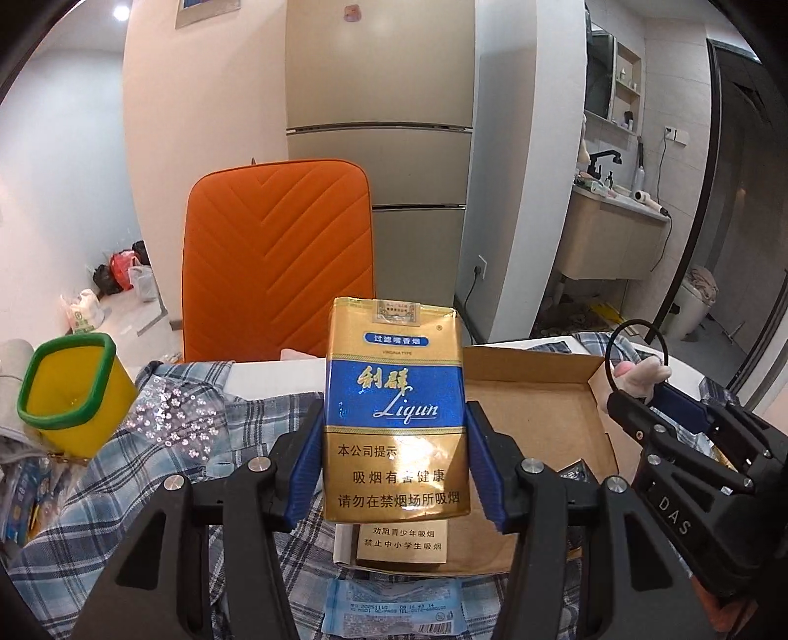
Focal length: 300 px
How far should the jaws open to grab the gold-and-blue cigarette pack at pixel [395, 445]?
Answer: around 2.0 in
